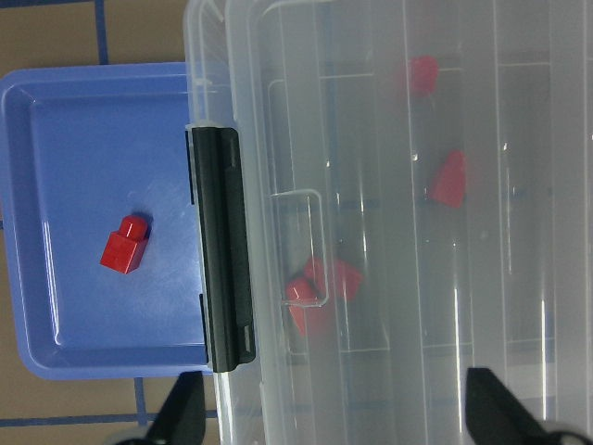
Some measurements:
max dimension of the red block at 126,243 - 0.06 metres.
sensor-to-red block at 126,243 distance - 0.45 metres.
